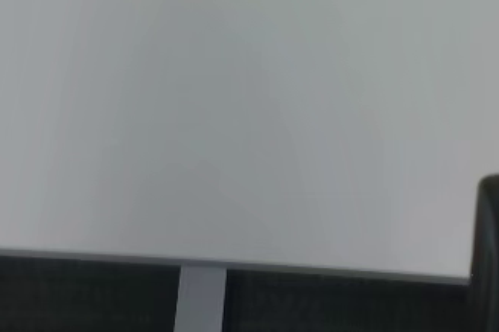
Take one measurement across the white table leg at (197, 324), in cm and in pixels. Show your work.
True size: about 5.7 cm
Edge pixels: (175, 323), (220, 327)
Size in pixels = sqrt((220 - 175)^2 + (327 - 323)^2) = 45 px
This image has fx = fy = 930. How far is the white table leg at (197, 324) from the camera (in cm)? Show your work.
Depth = focal length * true size / size in pixels = 930 * 5.7 / 45 = 117.8 cm
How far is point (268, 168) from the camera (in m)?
0.481
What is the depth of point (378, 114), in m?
0.493
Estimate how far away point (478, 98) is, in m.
0.496
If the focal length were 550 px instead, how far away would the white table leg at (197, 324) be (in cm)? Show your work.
Depth = focal length * true size / size in pixels = 550 * 5.7 / 45 = 69.7 cm
